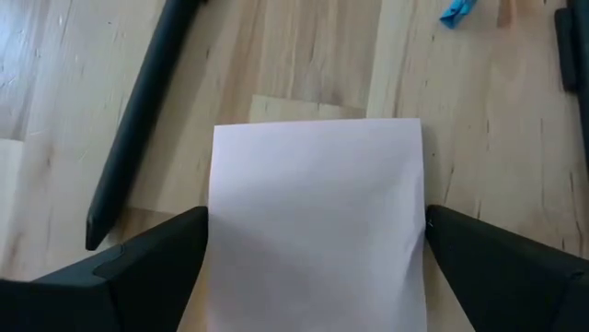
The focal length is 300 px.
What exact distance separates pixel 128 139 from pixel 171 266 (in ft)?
0.173

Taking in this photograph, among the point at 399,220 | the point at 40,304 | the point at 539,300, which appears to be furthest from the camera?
the point at 399,220

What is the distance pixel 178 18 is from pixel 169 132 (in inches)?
1.62

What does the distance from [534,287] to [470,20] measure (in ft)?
0.297

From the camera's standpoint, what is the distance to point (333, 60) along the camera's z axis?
0.109 metres

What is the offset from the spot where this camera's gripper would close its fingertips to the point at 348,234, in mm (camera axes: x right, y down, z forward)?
(7, 3, -8)

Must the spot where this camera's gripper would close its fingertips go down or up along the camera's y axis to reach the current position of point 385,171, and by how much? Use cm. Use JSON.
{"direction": "up", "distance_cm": 1.8}

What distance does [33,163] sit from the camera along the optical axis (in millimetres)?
114

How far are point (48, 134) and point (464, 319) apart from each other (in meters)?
0.168

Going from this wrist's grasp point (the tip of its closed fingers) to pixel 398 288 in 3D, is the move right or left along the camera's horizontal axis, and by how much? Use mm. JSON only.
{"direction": "right", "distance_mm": 24}

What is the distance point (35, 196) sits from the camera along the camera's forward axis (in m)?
0.113

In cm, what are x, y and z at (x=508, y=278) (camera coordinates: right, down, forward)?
(5.2, 2.7, 7.2)

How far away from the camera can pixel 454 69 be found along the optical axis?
107mm

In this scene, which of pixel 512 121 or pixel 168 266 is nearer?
pixel 168 266

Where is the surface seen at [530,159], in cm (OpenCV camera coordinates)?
(8.3, -0.3, 10.4)

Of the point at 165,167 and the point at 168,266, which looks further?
the point at 165,167

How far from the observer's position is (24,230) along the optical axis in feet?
0.371

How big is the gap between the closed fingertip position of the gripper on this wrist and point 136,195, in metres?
0.071

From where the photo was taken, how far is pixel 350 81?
0.108m

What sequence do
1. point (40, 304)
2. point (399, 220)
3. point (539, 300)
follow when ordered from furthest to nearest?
point (399, 220) → point (539, 300) → point (40, 304)

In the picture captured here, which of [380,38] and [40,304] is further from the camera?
[380,38]

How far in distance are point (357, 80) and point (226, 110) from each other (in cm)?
4.9

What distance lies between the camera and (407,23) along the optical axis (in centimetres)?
10.8

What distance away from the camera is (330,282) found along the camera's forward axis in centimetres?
10.1

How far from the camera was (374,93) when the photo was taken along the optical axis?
10.8 cm

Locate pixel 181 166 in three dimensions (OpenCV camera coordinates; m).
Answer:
(-0.043, -0.001, 0.111)

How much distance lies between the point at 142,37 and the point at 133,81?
0.057ft
